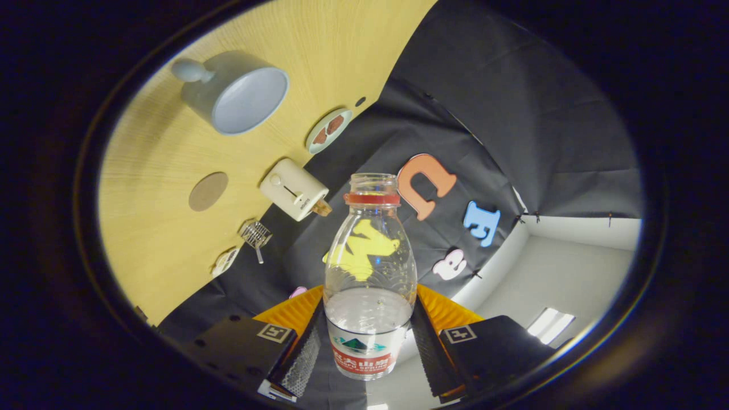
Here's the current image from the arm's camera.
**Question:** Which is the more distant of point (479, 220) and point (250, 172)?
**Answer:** point (479, 220)

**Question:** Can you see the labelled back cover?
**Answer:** no

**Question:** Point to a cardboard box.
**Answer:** not in this picture

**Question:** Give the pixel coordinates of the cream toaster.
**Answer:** (293, 189)

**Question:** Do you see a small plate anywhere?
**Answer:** yes

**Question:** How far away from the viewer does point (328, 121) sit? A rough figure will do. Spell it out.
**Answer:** four hundred forty-two millimetres

